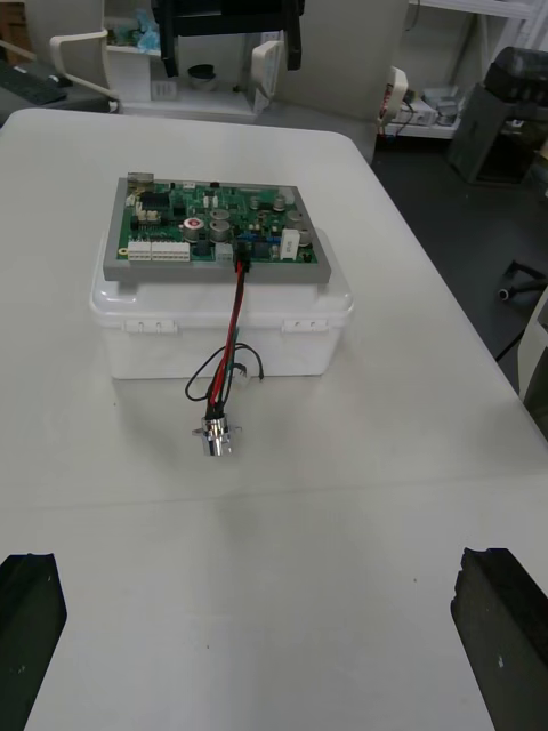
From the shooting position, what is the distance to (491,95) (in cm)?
244.4

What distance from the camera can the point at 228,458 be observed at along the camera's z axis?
0.425 m

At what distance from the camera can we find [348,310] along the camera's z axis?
439mm

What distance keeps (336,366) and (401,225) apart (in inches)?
15.98

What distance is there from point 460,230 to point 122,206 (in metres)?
2.238

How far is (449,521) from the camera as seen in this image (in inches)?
16.16

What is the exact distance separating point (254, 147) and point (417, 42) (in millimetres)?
2449

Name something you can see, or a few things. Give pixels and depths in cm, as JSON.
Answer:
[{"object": "round metal socket", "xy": [215, 438], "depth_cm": 36.8}]

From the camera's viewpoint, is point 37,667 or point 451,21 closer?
point 37,667

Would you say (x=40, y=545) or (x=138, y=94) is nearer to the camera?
(x=40, y=545)

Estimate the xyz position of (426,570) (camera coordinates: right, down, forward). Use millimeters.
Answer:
(132, 175, 376)

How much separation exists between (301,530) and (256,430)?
0.360ft

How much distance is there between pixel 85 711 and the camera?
0.284 m

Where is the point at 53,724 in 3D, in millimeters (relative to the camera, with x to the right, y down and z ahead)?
(-136, 226, 277)

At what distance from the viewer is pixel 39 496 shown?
0.374 meters

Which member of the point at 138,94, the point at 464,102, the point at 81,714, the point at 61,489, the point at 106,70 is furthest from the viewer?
the point at 464,102

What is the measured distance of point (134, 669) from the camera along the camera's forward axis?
0.302 meters

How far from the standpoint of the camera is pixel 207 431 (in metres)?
0.369
